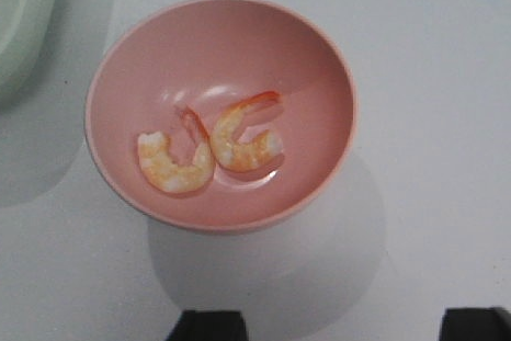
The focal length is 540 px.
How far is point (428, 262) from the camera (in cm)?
31.4
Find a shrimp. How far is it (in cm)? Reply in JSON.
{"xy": [239, 157], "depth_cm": 31.2}
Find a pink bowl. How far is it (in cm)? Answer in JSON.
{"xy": [205, 53], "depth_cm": 31.0}
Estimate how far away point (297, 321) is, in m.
0.298
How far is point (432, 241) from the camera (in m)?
0.318
